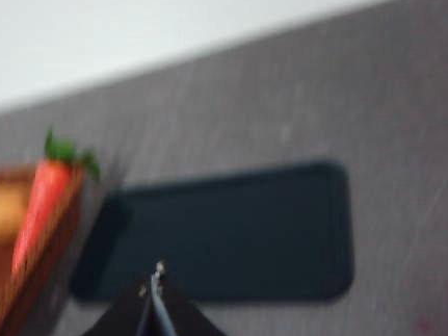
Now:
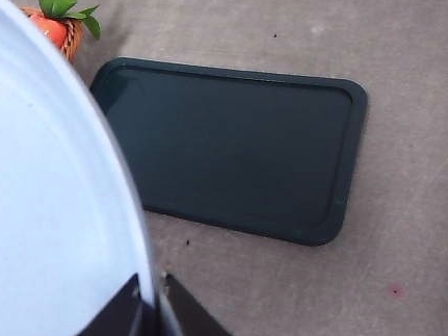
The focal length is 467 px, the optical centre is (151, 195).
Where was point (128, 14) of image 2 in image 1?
[124, 156]
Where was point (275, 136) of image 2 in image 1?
[269, 216]
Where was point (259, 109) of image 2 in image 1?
[249, 199]
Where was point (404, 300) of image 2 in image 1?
[436, 331]
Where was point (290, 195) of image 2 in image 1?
[294, 260]
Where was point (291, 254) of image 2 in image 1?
[309, 313]
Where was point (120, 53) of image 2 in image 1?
[120, 187]
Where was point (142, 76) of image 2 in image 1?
[142, 197]
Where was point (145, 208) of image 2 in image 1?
hidden
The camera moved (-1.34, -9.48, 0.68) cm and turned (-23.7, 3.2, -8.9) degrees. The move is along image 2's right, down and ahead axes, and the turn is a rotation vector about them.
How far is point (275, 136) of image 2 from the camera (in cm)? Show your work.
Same point in image 1: (269, 216)
Lens distortion: small
Without the rotation = (269, 216) rotated by (23.7, -3.2, 8.9) degrees = (259, 34)
Shift in y = 34 - 136 = -102 px
Pixels from centre = 34 - 195 = -161 px
Depth = (focal length * move down - pixels from centre * move ahead) / shift = (467 * (-9.48) - (-161) * 0.68) / (-102) = (-4427.16 - (-109.48)) / (-102) = -4317.68 / (-102) = 42.3 cm
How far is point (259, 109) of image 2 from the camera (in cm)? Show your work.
Same point in image 1: (249, 199)
Lens distortion: small
Without the rotation = (249, 199) rotated by (23.7, -3.2, 8.9) degrees = (242, 12)
Shift in y = 12 - 109 = -97 px
Pixels from centre = 12 - 195 = -183 px
Depth = (focal length * move down - pixels from centre * move ahead) / shift = (467 * (-9.48) - (-183) * 0.68) / (-97) = (-4427.16 - (-124.44)) / (-97) = -4302.72 / (-97) = 44.4 cm
